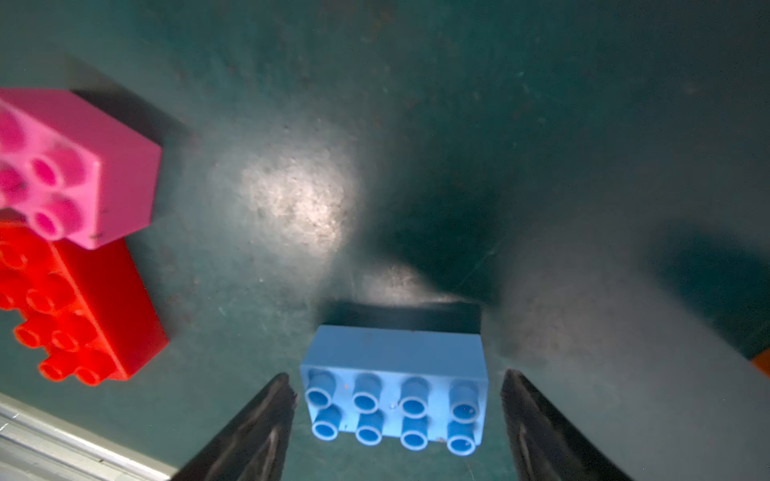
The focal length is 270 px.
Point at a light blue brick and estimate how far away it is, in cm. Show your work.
Position in the image: (396, 387)
Edges: (303, 384), (487, 396)
Size in the image = √((487 - 303)² + (396 - 384)²) = 184 px
Real size ≈ 6.0 cm
Depth = focal length · real size / size in the image = 270 · 6.0 / 184 = 8.8 cm
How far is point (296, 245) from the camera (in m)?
0.10
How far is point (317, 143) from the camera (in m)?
0.09
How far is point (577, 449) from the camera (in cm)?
6.4
